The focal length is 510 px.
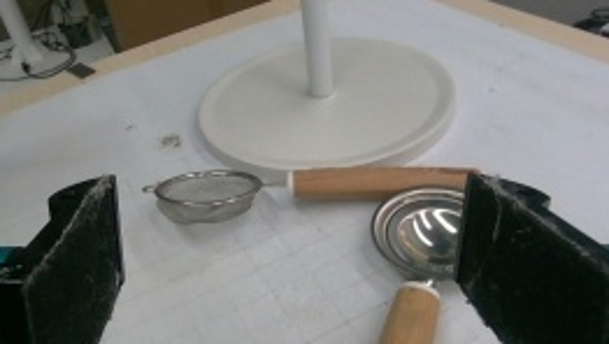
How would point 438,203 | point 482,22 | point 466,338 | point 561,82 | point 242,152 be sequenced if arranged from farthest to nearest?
point 482,22 > point 561,82 > point 242,152 > point 438,203 > point 466,338

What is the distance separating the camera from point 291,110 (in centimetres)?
41.1

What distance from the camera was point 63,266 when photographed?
72mm

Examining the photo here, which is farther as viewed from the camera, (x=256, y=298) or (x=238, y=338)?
(x=256, y=298)

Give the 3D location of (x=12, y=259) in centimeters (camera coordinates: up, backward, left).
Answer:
(-1.3, -6.7, 4.2)

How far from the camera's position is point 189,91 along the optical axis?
0.482 metres

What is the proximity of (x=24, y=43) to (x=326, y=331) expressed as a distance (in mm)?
2262

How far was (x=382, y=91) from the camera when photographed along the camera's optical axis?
41.6 cm

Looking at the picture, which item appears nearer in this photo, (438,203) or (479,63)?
(438,203)

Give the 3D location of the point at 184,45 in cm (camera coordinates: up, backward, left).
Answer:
(15.2, -59.5, 14.4)

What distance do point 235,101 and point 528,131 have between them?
224mm

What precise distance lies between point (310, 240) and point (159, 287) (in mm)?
95

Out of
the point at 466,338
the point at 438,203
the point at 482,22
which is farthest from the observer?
the point at 482,22

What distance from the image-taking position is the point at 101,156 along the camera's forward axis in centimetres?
40.7

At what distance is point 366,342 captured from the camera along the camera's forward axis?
0.251m

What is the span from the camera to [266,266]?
296 millimetres

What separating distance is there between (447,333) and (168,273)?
0.159 metres

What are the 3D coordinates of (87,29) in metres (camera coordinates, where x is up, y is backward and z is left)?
(0.618, -2.085, 0.937)

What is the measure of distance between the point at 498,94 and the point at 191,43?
35.4 cm

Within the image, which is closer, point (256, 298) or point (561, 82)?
point (256, 298)

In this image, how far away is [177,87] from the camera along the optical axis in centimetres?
49.3

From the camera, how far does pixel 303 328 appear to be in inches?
10.22

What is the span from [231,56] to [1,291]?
49.4 centimetres
